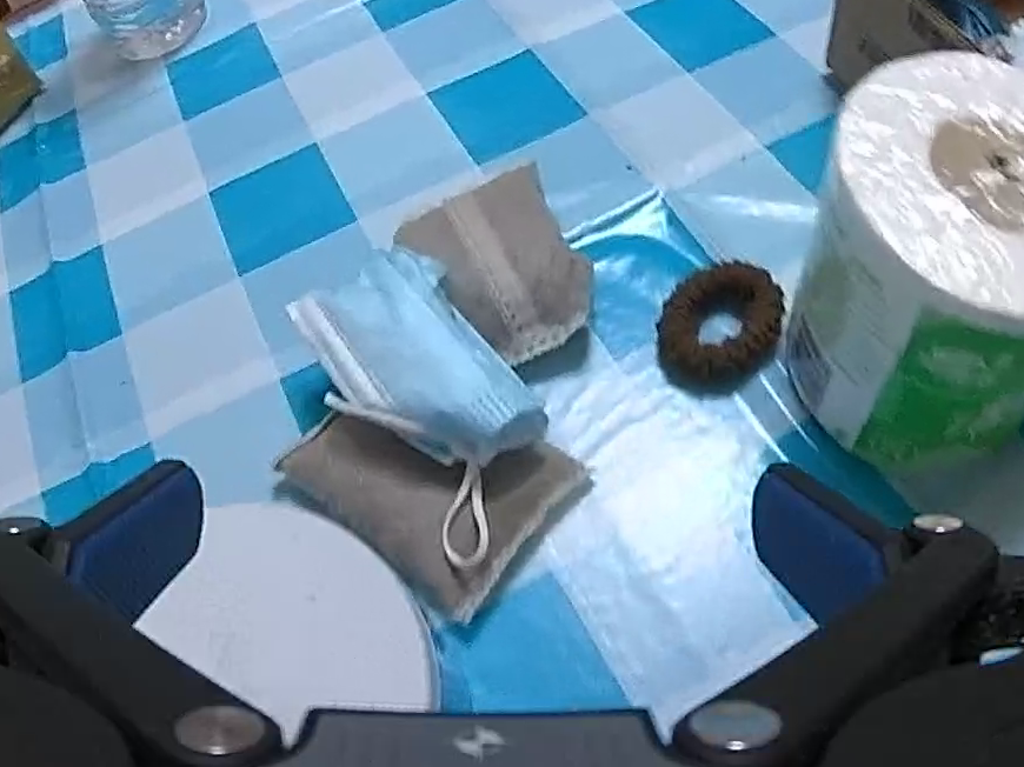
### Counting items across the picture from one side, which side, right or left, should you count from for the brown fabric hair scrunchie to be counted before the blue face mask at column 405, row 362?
Right

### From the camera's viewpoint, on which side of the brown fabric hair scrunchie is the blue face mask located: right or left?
Left

